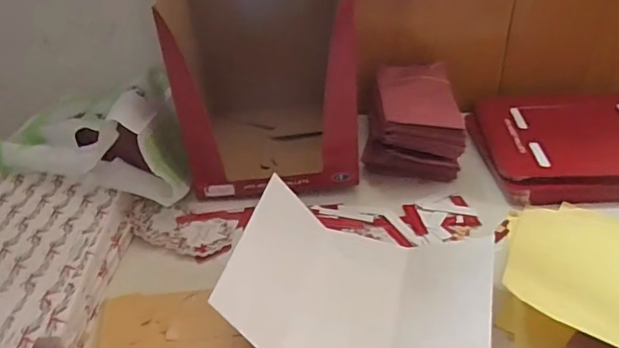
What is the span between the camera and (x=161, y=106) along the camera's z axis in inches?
27.54

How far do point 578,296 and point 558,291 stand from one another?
0.018m

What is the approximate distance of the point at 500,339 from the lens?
19.07 inches

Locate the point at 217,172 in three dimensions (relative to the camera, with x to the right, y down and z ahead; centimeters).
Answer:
(-11.0, -0.2, 63.0)

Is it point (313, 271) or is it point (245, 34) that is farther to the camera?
point (245, 34)

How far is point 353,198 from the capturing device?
2.147 feet

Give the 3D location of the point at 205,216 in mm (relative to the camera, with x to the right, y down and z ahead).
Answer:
(-126, 51, 635)

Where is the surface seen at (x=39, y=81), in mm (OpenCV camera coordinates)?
(-469, -161, 895)

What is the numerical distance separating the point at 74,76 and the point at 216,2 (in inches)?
11.30

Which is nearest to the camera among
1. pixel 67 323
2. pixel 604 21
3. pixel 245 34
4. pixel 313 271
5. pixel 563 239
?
pixel 67 323

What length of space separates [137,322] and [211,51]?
453 millimetres

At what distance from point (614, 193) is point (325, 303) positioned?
382 mm

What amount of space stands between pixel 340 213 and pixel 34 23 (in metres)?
0.606

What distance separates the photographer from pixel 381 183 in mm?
684

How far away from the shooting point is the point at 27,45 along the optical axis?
86.7 centimetres

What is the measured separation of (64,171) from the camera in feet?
2.114

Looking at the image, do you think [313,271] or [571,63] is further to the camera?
[571,63]

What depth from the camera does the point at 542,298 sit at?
528 millimetres

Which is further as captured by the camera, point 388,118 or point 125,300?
point 388,118

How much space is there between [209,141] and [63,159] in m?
0.190

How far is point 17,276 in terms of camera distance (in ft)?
1.612

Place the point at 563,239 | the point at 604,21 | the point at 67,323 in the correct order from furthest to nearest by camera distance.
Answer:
the point at 604,21 > the point at 563,239 > the point at 67,323

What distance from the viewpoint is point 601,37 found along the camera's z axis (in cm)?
92.9
